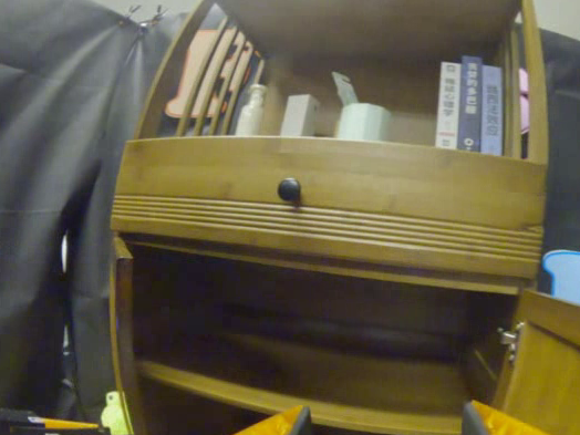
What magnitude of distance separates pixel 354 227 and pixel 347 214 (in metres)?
0.01

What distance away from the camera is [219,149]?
1.084 feet

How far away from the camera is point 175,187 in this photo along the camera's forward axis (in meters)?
0.34

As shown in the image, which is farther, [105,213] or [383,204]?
[105,213]

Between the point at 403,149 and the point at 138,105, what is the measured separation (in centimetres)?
86.3

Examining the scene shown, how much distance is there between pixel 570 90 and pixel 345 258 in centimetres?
78.4

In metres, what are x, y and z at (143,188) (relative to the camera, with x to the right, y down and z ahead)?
(-0.156, -0.038, 0.352)

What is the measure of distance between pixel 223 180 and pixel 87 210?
0.76m

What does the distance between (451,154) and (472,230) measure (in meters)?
0.07

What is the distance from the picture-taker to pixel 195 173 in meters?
0.33

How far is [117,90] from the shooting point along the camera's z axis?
3.015ft

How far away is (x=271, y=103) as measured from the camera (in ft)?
2.12

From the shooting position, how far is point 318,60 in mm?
630

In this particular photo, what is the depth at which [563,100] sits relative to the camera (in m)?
0.60

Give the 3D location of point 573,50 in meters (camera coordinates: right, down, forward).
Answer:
(0.661, -0.534, 0.595)

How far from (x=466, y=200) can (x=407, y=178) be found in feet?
0.17

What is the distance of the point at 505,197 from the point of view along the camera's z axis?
0.25 meters

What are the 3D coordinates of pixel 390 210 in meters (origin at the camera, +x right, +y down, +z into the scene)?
(0.078, -0.007, 0.271)

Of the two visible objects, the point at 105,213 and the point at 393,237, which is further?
the point at 105,213

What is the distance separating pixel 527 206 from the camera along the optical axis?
0.24 meters
